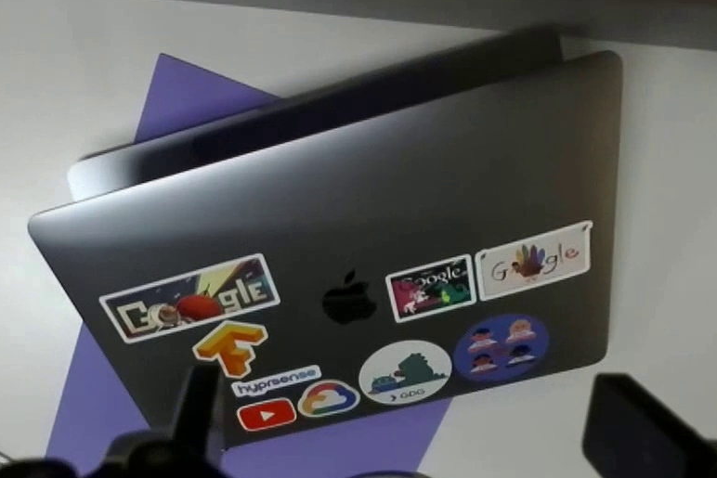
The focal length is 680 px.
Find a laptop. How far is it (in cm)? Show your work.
Location: (366, 264)
Edges: (102, 348), (614, 202)
Size in pixels = √((614 - 102)² + (348 - 202)²) = 532 px
Actual size ≈ 30.0 cm
Distance = focal length × actual size / size in pixels = 680 × 30.0 / 532 = 38.3 cm
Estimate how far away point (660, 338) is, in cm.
45.4
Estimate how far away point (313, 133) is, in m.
0.337
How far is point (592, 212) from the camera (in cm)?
37.0
